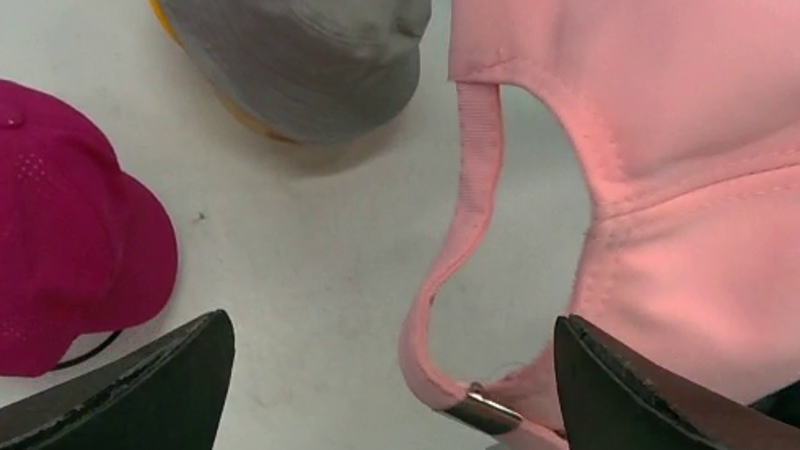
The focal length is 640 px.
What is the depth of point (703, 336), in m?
0.157
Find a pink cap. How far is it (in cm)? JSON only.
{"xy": [35, 248], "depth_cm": 33.1}
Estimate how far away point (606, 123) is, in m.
0.157
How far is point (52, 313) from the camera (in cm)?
35.7
